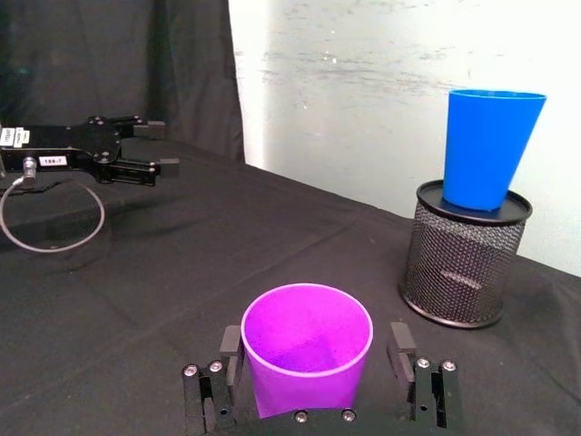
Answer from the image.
Prompt: Which is farther away in this picture, the surface at (248, 123) or the surface at (140, 134)?
Options: the surface at (140, 134) | the surface at (248, 123)
Response: the surface at (248, 123)

Prompt: How far into the scene is the surface at (27, 344), counting from the camera?
Options: 4.8 cm | 8.5 cm | 14.9 cm | 26.3 cm
Response: 26.3 cm

Prompt: Which object lies further away from the lens, the surface at (533, 86) or the surface at (173, 208)?
Options: the surface at (173, 208) | the surface at (533, 86)
Response: the surface at (533, 86)

